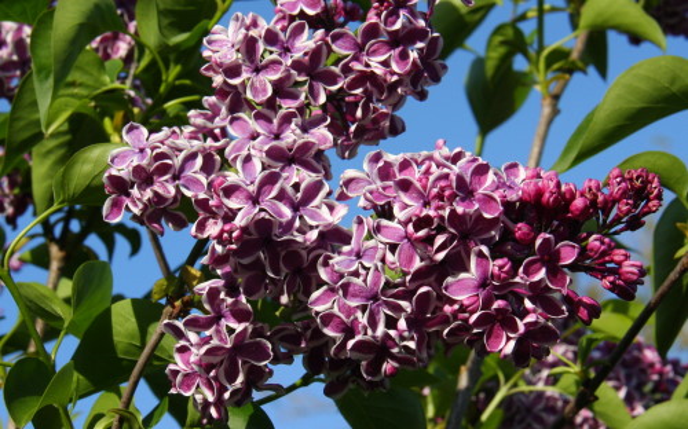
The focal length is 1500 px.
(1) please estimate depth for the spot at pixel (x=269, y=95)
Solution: approximately 16.6 in
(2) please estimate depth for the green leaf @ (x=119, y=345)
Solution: approximately 18.0 in
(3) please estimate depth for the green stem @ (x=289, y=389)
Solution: approximately 17.7 in
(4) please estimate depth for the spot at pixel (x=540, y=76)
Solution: approximately 25.9 in
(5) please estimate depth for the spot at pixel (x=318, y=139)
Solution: approximately 16.5 in
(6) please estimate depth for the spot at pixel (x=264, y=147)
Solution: approximately 16.1 in
